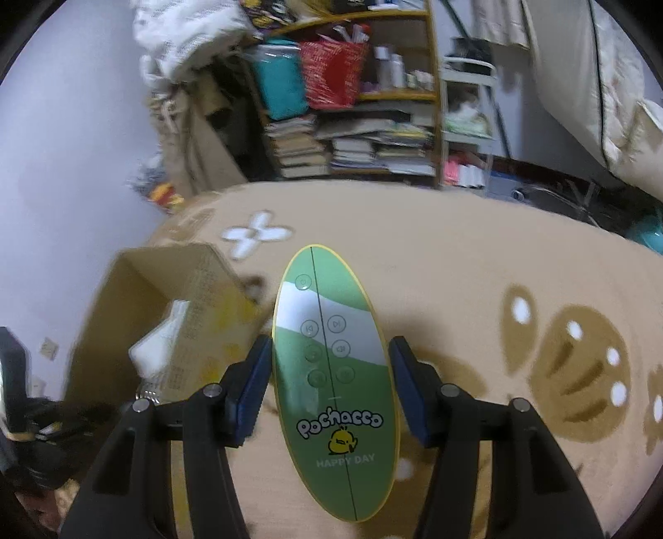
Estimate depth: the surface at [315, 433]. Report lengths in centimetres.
~9.6 cm
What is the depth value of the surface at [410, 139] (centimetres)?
~83.6 cm
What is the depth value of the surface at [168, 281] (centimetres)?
~24.3 cm
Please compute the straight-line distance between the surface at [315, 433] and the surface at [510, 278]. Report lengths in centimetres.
~25.2 cm
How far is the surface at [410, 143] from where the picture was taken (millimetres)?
~849 mm
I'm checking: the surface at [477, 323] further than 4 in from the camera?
Yep
